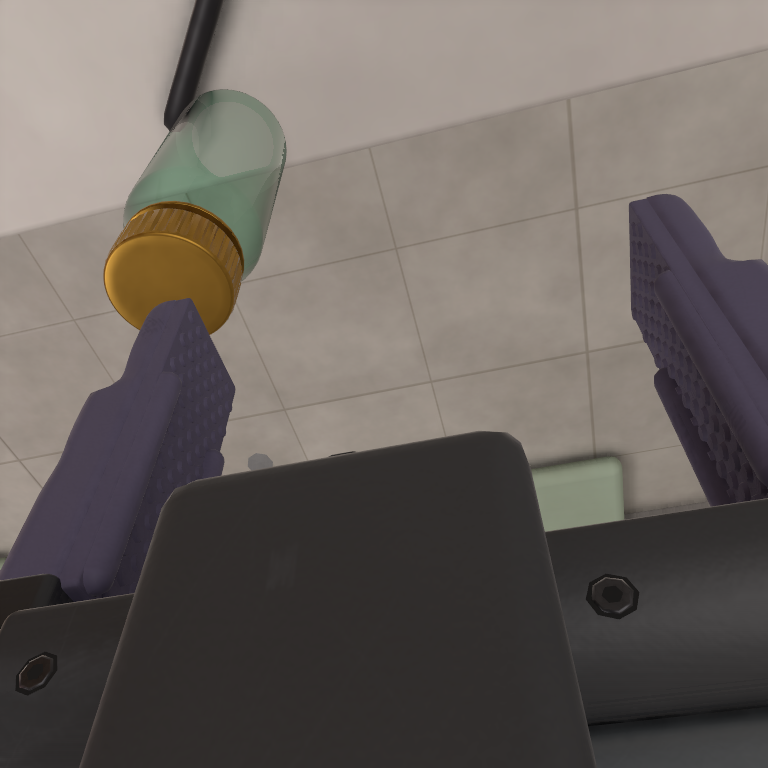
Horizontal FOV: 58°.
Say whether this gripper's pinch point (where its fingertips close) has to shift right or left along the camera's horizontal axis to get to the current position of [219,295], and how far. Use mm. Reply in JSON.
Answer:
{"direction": "left", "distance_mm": 57}

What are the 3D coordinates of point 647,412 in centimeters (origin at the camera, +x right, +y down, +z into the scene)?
(53.4, 5.8, 141.2)

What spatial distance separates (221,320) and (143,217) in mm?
38

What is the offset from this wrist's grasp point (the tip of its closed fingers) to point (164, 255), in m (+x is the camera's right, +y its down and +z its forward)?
(-0.072, -0.020, 0.049)

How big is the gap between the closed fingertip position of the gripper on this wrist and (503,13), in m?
0.179

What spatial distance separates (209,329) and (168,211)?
0.125 ft

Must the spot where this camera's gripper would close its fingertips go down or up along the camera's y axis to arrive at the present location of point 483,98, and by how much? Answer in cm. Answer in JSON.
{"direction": "up", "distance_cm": 10.3}

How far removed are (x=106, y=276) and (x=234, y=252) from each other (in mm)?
39

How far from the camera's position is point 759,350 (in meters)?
0.099

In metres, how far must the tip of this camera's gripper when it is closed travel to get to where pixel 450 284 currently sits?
1.076

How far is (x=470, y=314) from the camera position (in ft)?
4.124

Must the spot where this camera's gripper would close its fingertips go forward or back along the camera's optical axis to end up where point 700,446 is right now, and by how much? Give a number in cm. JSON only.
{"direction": "back", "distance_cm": 3.9}

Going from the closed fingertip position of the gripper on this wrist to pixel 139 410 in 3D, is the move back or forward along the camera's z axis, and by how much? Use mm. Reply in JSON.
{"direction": "back", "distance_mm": 31}

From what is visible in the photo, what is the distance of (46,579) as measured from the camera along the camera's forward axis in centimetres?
9.7

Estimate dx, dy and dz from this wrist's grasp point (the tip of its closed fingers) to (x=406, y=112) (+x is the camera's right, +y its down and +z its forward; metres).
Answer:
(0.003, -0.099, 0.142)

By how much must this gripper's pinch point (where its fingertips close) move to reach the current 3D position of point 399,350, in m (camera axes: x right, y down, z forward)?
(0.023, -0.045, 1.151)

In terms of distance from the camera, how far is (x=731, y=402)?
0.096 meters

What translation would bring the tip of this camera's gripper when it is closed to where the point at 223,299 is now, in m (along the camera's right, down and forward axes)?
(-0.056, -0.008, 0.059)

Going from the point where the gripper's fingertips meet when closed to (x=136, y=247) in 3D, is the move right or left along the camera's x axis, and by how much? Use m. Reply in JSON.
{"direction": "left", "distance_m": 0.079}

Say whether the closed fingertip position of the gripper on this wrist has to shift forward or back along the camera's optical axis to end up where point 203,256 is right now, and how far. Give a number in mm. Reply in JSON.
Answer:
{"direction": "forward", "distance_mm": 50}
